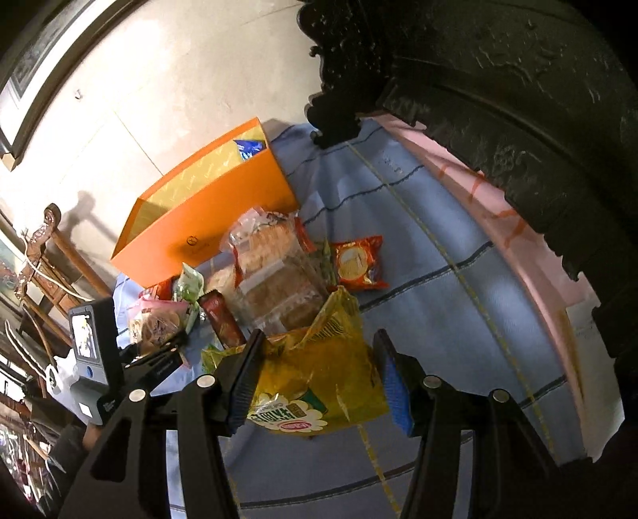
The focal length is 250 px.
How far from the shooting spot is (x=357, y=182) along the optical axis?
0.364 meters

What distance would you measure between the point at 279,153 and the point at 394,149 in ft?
0.829

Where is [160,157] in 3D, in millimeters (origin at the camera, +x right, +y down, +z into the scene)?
(-383, -278, 453)

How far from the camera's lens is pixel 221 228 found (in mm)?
346

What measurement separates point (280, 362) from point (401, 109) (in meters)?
0.433

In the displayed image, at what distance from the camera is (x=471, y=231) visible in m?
0.243

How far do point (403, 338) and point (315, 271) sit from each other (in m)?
0.110

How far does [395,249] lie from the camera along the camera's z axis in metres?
0.275

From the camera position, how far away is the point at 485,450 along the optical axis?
4.5cm

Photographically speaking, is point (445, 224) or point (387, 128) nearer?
point (445, 224)

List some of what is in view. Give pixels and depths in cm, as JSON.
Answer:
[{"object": "crumpled yellow snack bag", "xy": [319, 383], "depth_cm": 10.1}, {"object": "blue tablecloth", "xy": [439, 280], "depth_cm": 23.5}, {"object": "orange box", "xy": [199, 224], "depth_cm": 32.5}, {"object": "blue packet", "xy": [249, 149], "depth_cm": 41.1}, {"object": "red-orange packet", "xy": [359, 262], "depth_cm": 25.4}]

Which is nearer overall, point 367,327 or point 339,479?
point 339,479

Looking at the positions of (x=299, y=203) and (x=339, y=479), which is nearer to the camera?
(x=339, y=479)

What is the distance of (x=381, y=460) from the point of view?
161 millimetres

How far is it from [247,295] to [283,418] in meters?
0.154

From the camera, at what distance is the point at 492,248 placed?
22.0 centimetres

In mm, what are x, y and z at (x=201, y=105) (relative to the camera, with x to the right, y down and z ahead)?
(-257, -360, 395)

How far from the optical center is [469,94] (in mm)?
209
